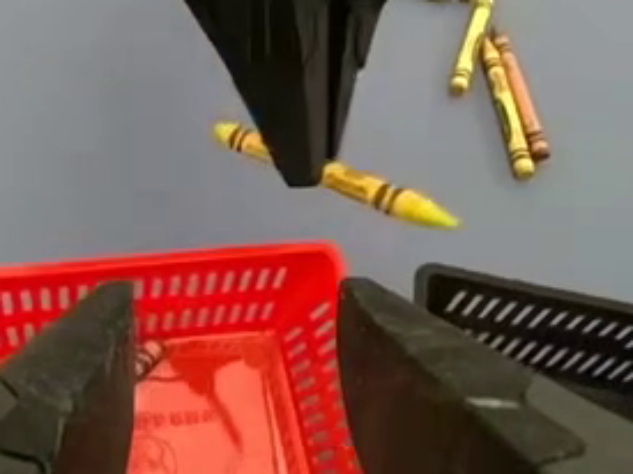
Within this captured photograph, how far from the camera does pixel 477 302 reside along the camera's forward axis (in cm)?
31.4

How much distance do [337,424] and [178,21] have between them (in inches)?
9.14

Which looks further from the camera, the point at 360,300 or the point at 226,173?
the point at 226,173

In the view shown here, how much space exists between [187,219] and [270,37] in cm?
14.5

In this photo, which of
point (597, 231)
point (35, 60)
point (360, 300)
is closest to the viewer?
point (360, 300)

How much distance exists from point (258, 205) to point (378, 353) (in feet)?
0.873

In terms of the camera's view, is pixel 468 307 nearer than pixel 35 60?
Yes

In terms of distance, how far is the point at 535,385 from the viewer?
78 millimetres

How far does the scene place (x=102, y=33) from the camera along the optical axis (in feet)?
1.247

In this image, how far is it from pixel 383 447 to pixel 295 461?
218 millimetres

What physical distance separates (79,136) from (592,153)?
0.270m

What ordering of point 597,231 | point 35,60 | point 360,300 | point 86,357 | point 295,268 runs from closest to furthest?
point 86,357 → point 360,300 → point 295,268 → point 35,60 → point 597,231

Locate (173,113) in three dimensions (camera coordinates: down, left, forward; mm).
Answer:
(-62, 72, 368)

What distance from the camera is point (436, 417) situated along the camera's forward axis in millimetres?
81

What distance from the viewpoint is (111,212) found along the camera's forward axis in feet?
1.092

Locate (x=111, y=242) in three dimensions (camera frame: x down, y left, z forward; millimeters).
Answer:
(3, 92, 326)

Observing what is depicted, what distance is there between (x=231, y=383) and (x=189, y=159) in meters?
0.112

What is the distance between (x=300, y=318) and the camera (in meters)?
0.307

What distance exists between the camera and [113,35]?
38.2cm

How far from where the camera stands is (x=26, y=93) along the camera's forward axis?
13.77 inches

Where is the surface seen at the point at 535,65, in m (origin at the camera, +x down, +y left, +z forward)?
(-0.099, -0.121, 0.454)

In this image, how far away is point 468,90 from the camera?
430 mm

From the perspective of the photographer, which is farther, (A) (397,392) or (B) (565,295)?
(B) (565,295)
